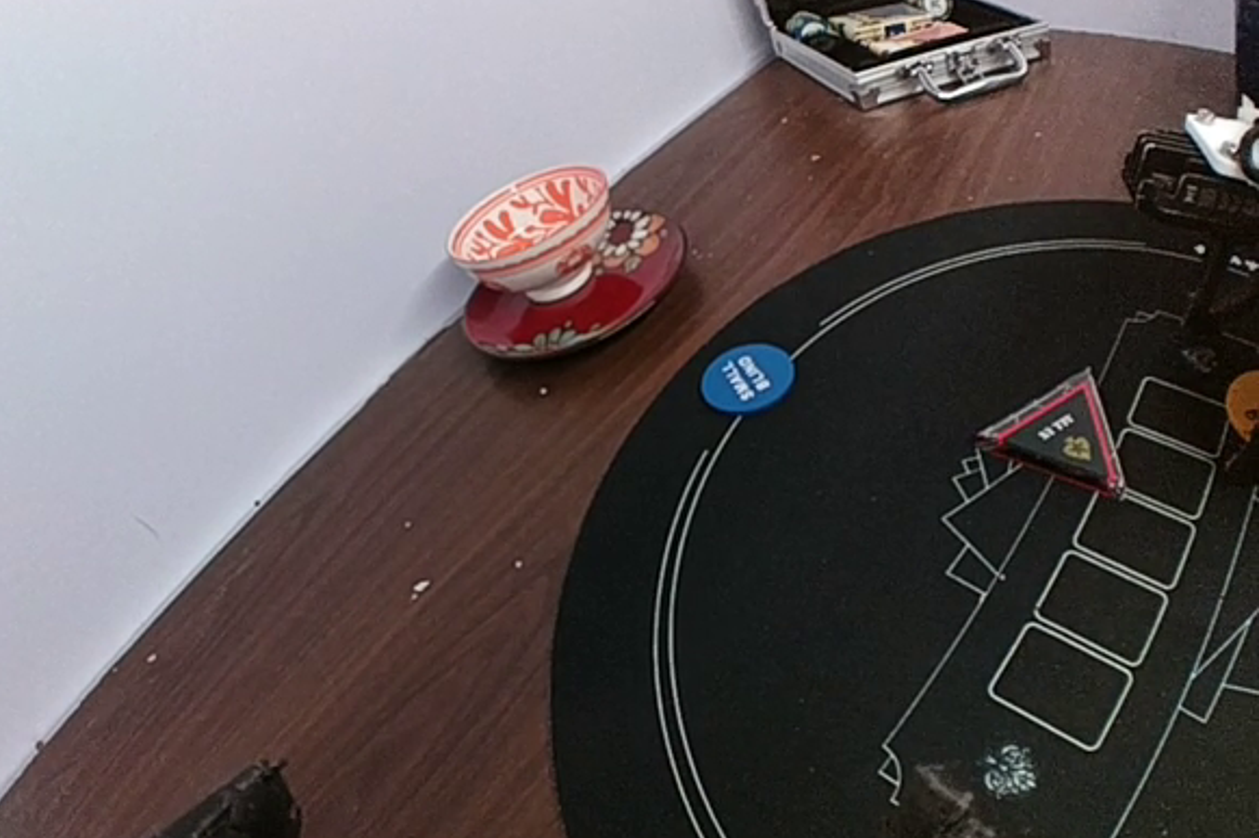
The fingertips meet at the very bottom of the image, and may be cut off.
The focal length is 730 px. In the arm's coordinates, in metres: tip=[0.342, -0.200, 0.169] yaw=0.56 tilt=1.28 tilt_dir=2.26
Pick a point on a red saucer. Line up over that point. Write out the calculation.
Red saucer: pixel (640, 256)
Going straight down, the gripper lands: below the picture
Error right in the picture ≈ -0.022 m
Error up in the picture ≈ 0.406 m
Picture right, in the arm's axes = (cos(yaw), sin(yaw)) = (cos(0.56), sin(0.56)) = (0.847, 0.531)
Picture up, in the arm's axes = (-sin(yaw), cos(yaw)) = (-0.531, 0.847)
Move = error right * picture right + error up * picture up = -0.022 * (0.847, 0.531) + 0.406 * (-0.531, 0.847) = (-0.234, 0.332) m
New position = tip + move = (0.342, -0.200) + (-0.234, 0.332) = (0.108, 0.132) m
Distance to move = sqrt((-0.234)^2 + 0.332^2) = 0.406 m
Lined up before the move (within 0.02 m)? 0.406 >= 0.02, so no
